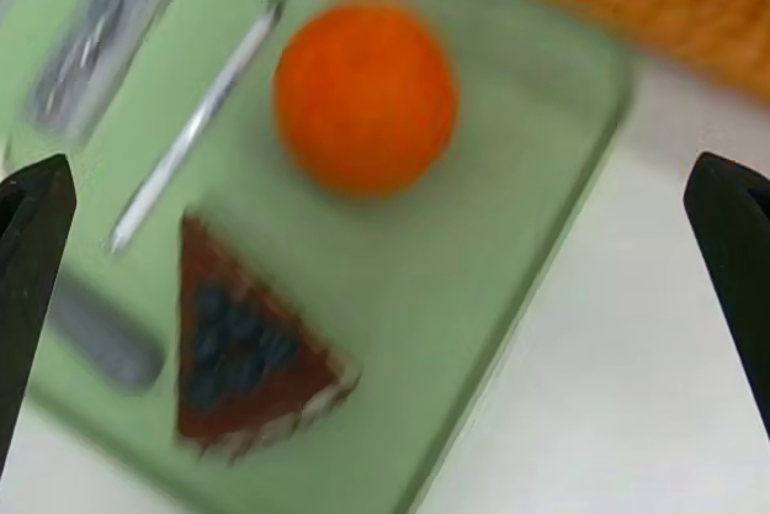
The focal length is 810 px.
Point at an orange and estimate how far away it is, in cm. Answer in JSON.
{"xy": [365, 84], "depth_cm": 29.6}
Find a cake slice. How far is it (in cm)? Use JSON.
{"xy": [260, 377], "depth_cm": 30.1}
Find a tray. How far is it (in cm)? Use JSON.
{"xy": [408, 273], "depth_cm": 34.9}
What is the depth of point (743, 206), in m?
0.11
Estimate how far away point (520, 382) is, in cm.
33.3
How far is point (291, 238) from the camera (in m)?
0.36
